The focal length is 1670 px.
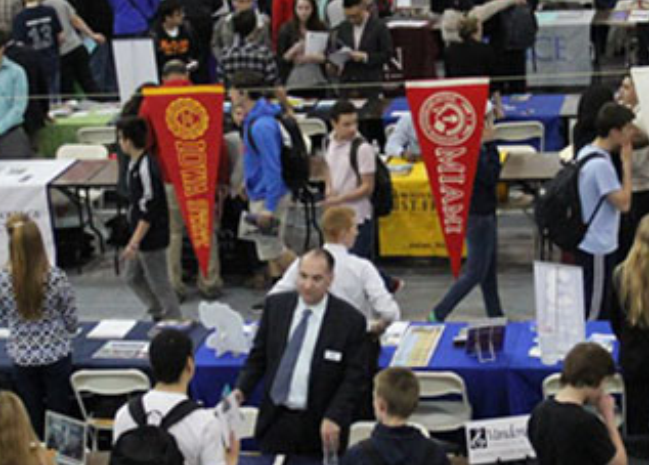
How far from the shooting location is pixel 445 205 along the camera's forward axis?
7632 millimetres

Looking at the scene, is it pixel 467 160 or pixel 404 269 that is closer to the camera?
pixel 467 160

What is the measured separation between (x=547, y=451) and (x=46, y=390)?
273 centimetres

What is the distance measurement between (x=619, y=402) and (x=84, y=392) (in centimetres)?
232

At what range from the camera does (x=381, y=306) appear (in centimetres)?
681

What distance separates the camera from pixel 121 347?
7.62 metres

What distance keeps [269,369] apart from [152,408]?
3.53 feet

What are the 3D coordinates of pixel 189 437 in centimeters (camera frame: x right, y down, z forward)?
(-43, 65, 526)

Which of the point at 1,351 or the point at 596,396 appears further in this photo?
the point at 1,351

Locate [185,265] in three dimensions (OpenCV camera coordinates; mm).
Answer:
(-853, 201, 10201)

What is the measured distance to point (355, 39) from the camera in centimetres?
1140

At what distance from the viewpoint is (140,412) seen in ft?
17.2

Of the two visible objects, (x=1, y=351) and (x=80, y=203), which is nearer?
(x=1, y=351)

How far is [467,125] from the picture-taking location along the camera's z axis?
7459mm

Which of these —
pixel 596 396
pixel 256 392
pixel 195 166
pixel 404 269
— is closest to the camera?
pixel 596 396

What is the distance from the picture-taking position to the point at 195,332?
25.6 feet

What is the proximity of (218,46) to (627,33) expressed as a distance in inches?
157

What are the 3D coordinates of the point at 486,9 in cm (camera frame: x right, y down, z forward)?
(122, -168, 1268)

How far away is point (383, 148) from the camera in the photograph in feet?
36.4

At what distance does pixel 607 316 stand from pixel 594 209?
62 centimetres

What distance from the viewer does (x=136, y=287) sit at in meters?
8.76

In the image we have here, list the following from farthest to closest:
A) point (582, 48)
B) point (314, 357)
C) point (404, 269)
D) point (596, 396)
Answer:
point (582, 48)
point (404, 269)
point (314, 357)
point (596, 396)

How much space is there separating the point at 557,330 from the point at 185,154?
2574mm
